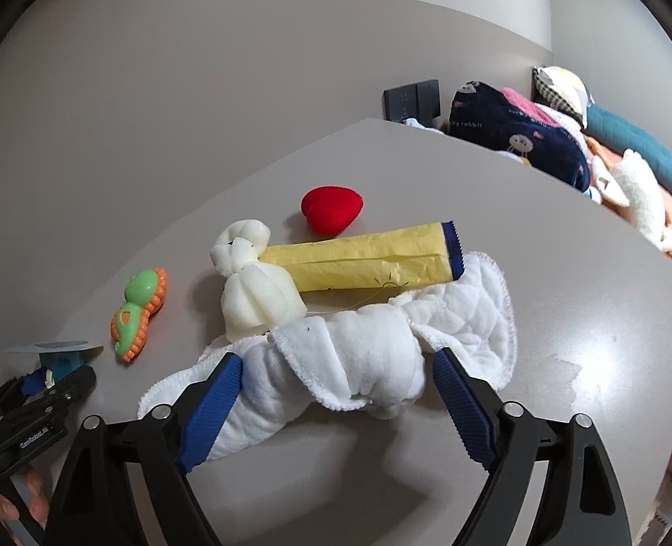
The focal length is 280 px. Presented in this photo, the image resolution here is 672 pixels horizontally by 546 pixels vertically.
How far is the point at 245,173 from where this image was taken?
0.303 m

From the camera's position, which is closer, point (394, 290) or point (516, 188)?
point (394, 290)

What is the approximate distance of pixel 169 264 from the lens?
0.223 meters

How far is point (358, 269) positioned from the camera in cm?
14.7

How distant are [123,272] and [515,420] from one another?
13.15 inches

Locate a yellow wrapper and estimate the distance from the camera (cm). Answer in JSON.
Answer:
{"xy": [372, 257], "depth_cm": 14.8}

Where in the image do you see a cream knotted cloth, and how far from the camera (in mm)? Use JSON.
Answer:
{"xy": [256, 293], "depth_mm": 136}

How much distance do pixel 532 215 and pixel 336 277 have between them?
0.186 meters

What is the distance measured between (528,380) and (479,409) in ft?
0.255

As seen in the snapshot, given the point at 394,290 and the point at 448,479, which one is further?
the point at 394,290

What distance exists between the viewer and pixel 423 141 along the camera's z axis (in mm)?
304

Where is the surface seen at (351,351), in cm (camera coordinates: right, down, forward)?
(0.6, 2.8, 9.7)

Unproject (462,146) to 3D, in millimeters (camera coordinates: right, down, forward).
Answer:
(154, -156, 287)

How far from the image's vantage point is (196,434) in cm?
6.4

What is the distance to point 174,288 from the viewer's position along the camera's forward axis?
201 millimetres

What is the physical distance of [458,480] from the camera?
3.56 inches

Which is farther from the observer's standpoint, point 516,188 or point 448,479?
point 516,188

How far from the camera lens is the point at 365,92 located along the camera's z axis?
1.162 ft

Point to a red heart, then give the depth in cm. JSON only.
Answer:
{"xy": [331, 208], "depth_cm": 19.8}

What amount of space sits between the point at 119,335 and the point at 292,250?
14.4 centimetres

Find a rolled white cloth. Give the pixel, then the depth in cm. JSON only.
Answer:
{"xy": [349, 355], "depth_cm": 9.7}
